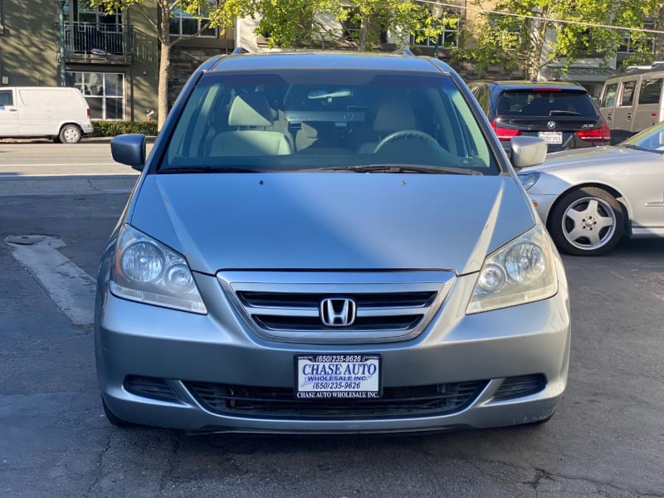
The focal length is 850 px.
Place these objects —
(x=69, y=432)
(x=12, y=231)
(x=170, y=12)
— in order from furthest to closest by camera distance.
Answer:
1. (x=170, y=12)
2. (x=12, y=231)
3. (x=69, y=432)

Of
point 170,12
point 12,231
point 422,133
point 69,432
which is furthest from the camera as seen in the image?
point 170,12

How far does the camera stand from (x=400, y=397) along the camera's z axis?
3.14 meters

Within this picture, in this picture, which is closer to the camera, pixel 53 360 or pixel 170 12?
pixel 53 360

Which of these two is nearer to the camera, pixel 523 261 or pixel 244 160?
pixel 523 261

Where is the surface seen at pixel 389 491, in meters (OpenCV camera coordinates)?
(0.22, 0.91, 3.20)

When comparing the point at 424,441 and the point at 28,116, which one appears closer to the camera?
the point at 424,441

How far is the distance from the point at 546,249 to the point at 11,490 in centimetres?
228

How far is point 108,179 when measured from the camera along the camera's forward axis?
14.1m

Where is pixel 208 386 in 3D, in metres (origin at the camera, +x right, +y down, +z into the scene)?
(-0.45, 0.51, 3.15)

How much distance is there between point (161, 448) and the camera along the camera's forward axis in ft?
11.8

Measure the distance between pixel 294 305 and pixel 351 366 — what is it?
30 centimetres

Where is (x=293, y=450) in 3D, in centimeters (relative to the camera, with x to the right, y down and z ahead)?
(-16, 84, 356)

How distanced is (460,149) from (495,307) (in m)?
1.33

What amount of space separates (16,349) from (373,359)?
9.07 ft

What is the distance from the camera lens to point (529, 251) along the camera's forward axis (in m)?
3.39

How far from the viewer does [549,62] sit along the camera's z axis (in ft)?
115

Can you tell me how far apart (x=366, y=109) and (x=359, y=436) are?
6.11ft

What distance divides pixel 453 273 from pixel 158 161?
1613 millimetres

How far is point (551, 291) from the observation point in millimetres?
3338

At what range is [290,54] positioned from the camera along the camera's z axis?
5.01m

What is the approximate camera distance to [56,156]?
20125mm

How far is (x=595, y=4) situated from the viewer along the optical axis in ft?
104
